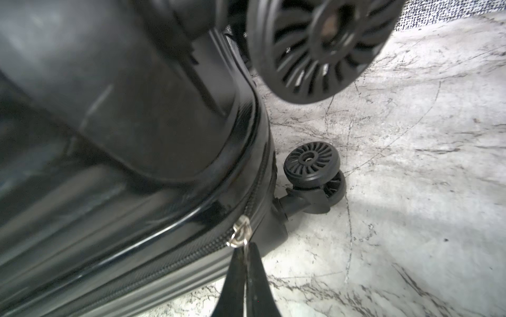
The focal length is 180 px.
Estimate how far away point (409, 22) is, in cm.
28.0
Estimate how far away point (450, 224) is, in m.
0.138
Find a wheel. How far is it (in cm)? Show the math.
Position in the image: (311, 165)
Endpoints: (285, 174), (339, 156)
Apparent span = √((339 - 285)² + (174 - 156)²) = 57 px
True span ≈ 4.7 cm
Distance = focal length × true span / apparent span = 180 × 4.7 / 57 = 14.8 cm
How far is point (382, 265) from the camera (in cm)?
14.1
